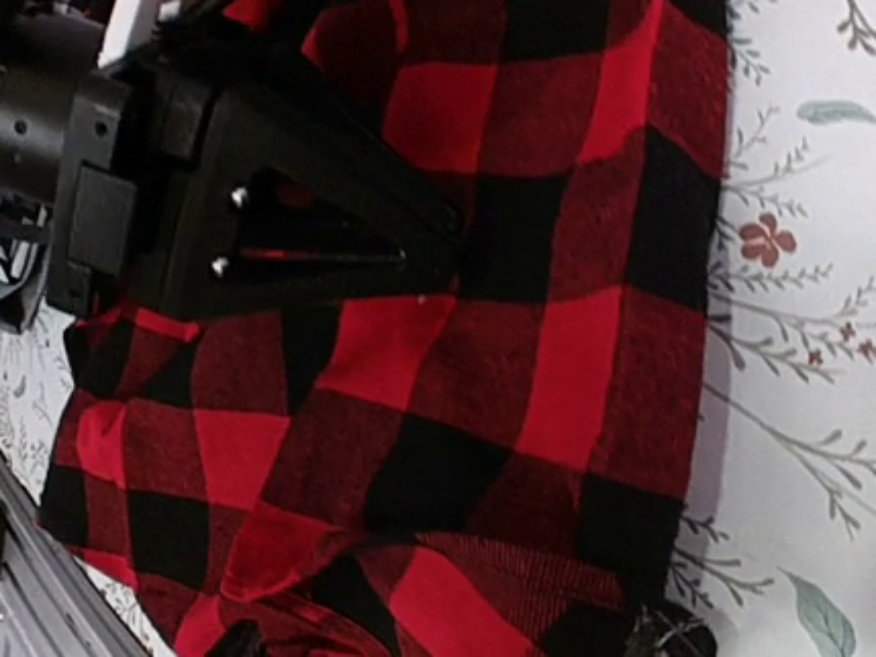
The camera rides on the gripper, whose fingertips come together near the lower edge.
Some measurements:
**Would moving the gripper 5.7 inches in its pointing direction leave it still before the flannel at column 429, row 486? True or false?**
False.

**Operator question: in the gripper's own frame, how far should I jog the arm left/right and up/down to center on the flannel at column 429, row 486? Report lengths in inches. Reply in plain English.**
Go 0.1 inches to the left and 1.4 inches down.

